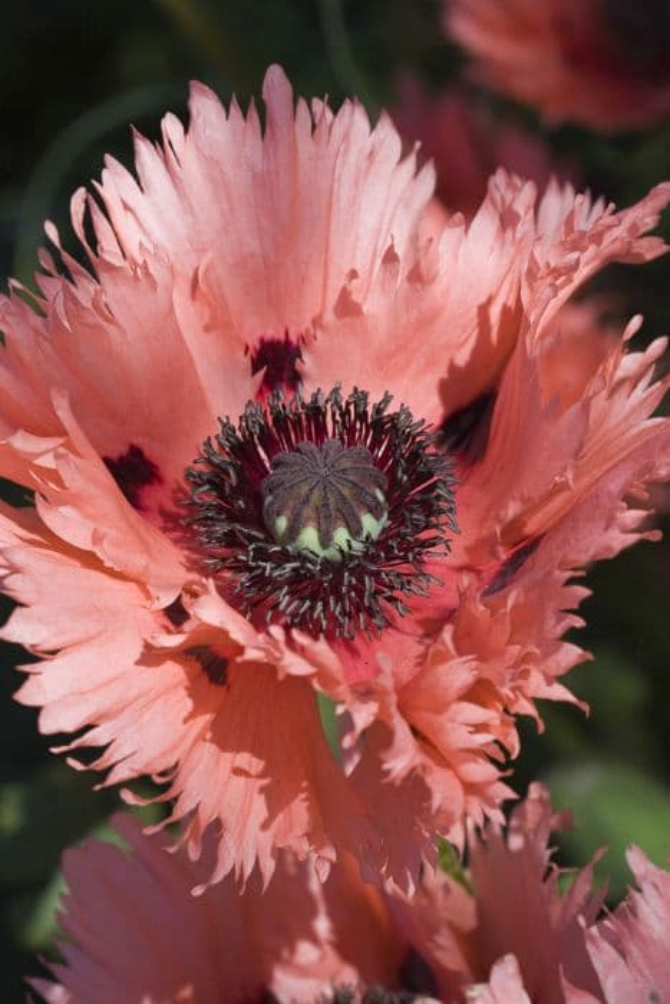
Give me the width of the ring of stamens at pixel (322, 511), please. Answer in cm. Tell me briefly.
The ring of stamens at pixel (322, 511) measures 4.9cm across.
